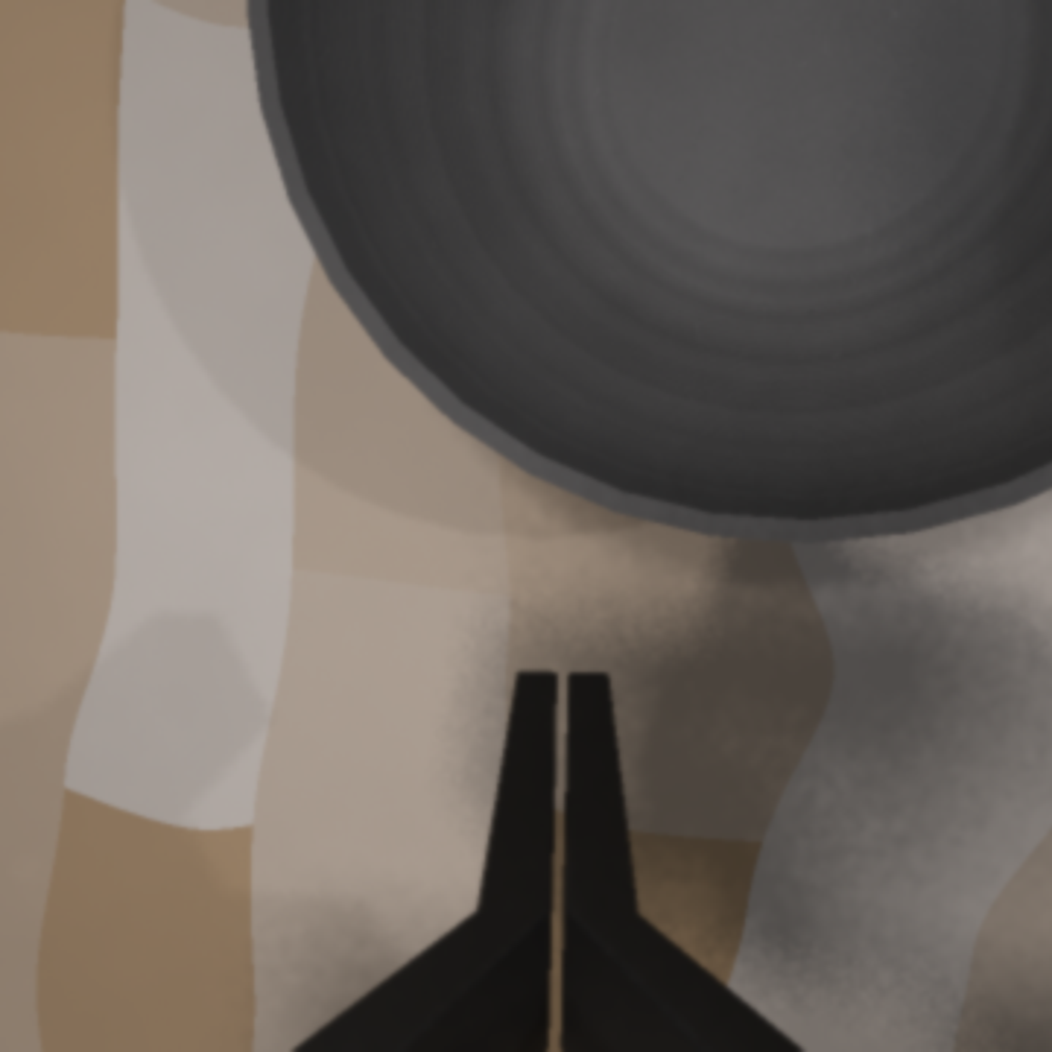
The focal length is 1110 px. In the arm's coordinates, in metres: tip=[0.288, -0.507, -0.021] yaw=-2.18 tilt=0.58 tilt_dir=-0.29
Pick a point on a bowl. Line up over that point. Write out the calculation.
Bowl: pixel (834, 226)
Where the gripper would land: (652, 615)
Offset right in the image ≈ 0.028 m
Offset up in the image ≈ 0.066 m
Image right, in the arm's axes = (cos(yaw), sin(yaw)) = (cos(-2.18), sin(-2.18)) = (-0.572, -0.820)
Image up, in the arm's axes = (-sin(yaw), cos(yaw)) = (0.820, -0.572)
Move = offset right × image right + offset up × image up = 0.028 × (-0.572, -0.820) + 0.066 × (0.820, -0.572) = (0.038, -0.061) m
Goal = tip + move = (0.288, -0.507) + (0.038, -0.061) = (0.326, -0.568) m
Length of the move = √(0.038² + (-0.061)²) = 0.072 m
Lined up before moving (within 0.02 m)? 0.072 ≥ 0.02, so no
